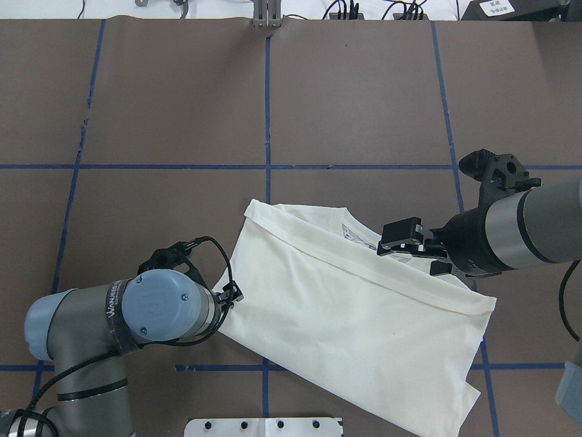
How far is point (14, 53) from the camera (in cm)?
99.5
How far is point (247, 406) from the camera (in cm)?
73.6
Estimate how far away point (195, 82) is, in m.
0.977
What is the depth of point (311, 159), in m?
0.902
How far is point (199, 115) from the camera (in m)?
0.941
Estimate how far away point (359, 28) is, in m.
1.034
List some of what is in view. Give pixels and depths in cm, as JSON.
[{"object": "aluminium frame post", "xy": [266, 13], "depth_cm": 98.9}]
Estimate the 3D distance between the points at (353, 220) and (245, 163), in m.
0.257
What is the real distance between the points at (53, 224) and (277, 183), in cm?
45.9
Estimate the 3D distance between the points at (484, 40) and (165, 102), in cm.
77.4
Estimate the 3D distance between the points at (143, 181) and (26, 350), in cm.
38.0
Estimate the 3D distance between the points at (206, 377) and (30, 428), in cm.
33.6
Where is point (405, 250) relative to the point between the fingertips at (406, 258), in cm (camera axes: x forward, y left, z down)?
-6.4, 2.1, -1.7
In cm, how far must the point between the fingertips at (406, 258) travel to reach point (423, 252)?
8.3
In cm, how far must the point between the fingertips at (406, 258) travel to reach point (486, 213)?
18.0
